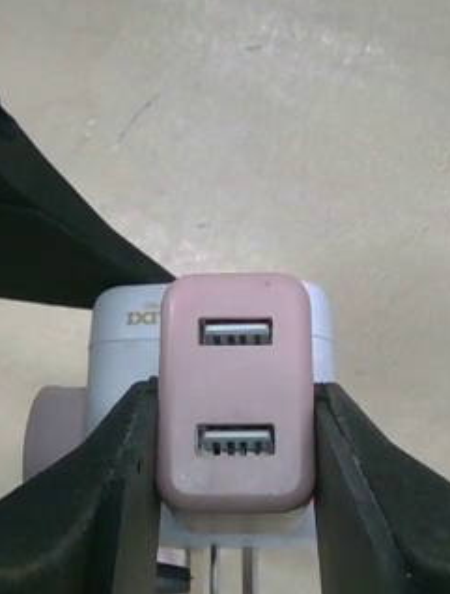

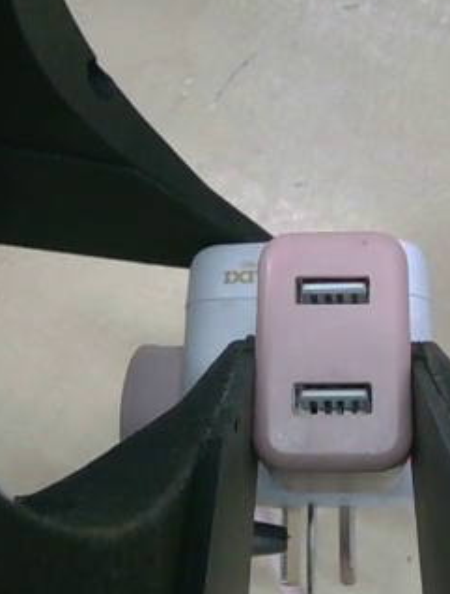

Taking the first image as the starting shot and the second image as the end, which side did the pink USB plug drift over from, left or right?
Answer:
Left
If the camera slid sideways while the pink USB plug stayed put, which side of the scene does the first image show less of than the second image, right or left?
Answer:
Left
